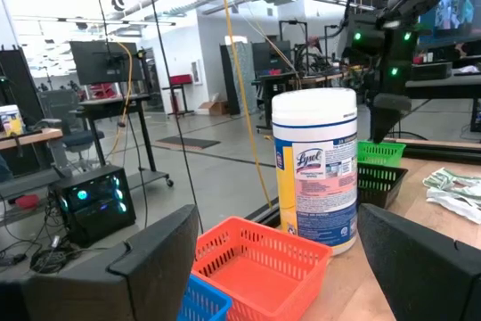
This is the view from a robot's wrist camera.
Question: Along the horizontal axis, is the blue bin at <207, 304> right of the end effector? Answer yes or no.
Answer: No.

Question: What 3D move in camera directions (left/right, up/down, forward/back) takes the blue bin at <207, 304> to the position of the orange bin at <260, 263>? [cm] Positive means left and up and forward.
Answer: -5.4, 0.1, 11.0

